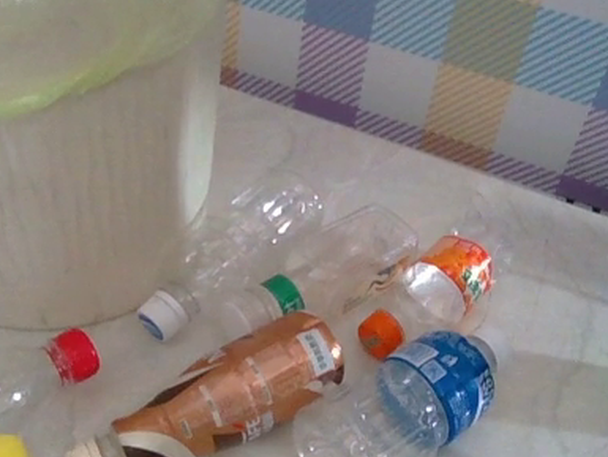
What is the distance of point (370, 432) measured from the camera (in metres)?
0.40

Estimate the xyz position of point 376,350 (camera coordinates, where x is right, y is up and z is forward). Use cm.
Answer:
(5.3, -8.7, 44.3)

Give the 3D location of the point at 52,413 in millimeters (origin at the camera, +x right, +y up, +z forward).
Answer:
(-155, -115, 391)

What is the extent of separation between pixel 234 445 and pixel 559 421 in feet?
0.74

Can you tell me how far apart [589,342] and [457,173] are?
0.24 meters

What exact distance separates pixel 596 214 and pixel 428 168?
18.1cm

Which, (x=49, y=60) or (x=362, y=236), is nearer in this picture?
(x=49, y=60)

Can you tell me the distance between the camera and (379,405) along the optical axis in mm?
416

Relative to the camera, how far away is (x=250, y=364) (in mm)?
362

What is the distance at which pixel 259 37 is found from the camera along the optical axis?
0.80m

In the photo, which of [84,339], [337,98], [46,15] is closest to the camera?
[46,15]

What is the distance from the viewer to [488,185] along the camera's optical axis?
0.65 meters

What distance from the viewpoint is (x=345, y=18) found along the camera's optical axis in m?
0.73

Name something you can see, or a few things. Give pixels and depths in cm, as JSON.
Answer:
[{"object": "brown bottle", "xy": [228, 397], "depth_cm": 35.1}, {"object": "bin", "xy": [30, 89], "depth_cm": 30.8}, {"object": "blue bottle", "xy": [433, 389], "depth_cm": 36.1}]

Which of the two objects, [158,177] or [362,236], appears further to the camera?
[362,236]

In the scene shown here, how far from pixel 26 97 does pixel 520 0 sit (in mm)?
521

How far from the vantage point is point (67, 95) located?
1.042ft

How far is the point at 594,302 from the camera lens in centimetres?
52.4
